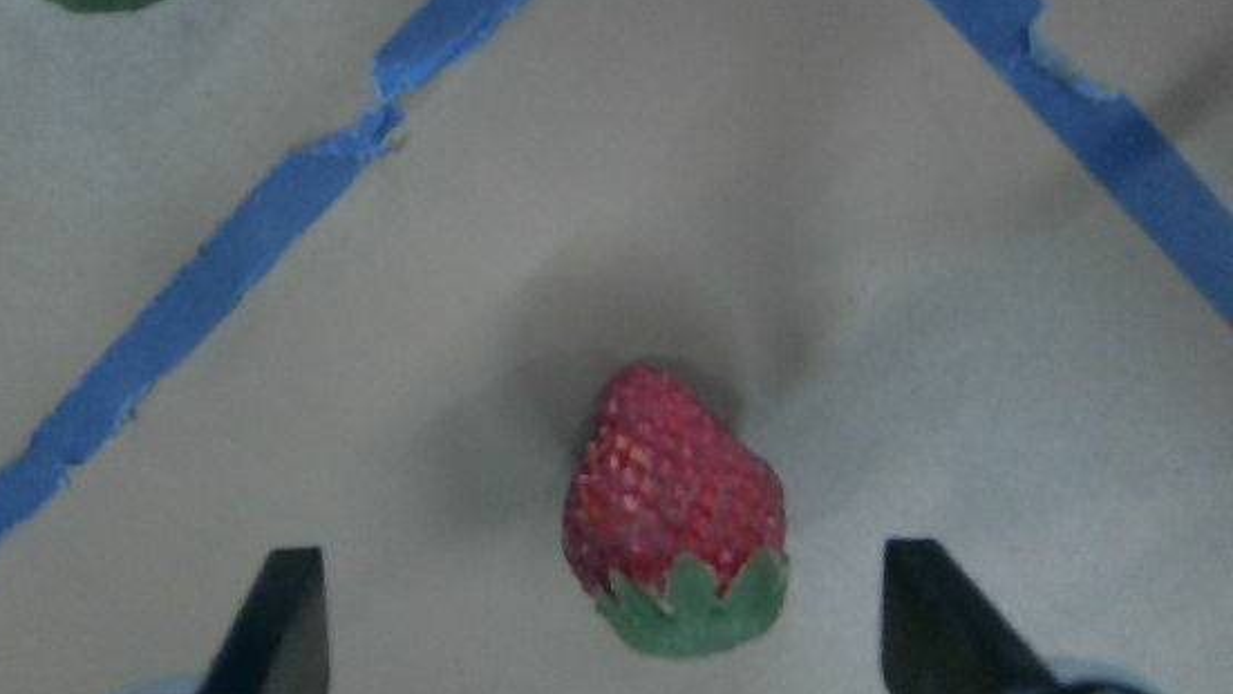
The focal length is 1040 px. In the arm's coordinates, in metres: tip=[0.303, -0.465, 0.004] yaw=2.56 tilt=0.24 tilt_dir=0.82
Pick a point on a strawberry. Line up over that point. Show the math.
Strawberry: pixel (674, 520)
Spot straight below the gripper: (599, 580)
Gap right in the image ≈ 0.010 m
Gap up in the image ≈ 0.023 m
Image right, in the arm's axes = (cos(yaw), sin(yaw)) = (cos(2.56), sin(2.56)) = (-0.836, 0.549)
Image up, in the arm's axes = (-sin(yaw), cos(yaw)) = (-0.549, -0.836)
Move = gap right × image right + gap up × image up = 0.010 × (-0.836, 0.549) + 0.023 × (-0.549, -0.836) = (-0.021, -0.014) m
Target = tip + move = (0.303, -0.465) + (-0.021, -0.014) = (0.282, -0.479) m
Distance to move = √((-0.021)² + (-0.014)²) = 0.025 m
Already lined up (within 0.02 m)? 0.025 ≥ 0.02, so no
